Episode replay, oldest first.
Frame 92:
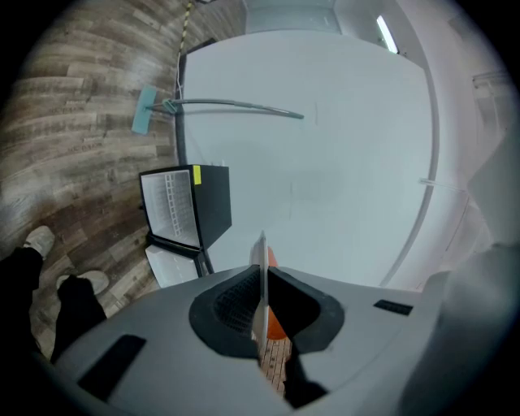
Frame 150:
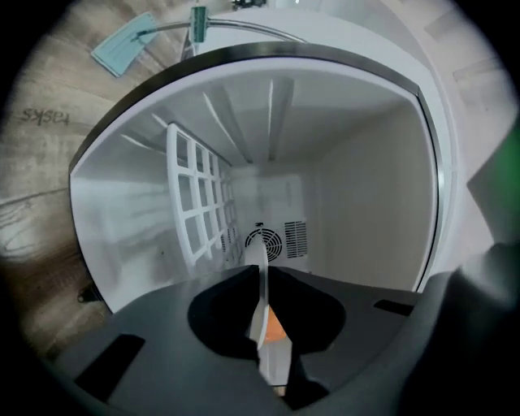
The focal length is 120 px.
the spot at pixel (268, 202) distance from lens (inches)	10.2
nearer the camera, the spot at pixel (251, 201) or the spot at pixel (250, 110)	spot at pixel (250, 110)
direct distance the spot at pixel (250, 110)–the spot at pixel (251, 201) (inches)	7.6
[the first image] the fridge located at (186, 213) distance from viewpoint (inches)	27.5
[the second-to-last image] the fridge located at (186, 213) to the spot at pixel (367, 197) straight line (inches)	47.8
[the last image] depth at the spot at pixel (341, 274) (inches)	7.7
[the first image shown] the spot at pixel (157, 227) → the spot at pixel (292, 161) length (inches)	38.2
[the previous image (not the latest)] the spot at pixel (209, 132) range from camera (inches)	29.3
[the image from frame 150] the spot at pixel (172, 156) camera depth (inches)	2.7
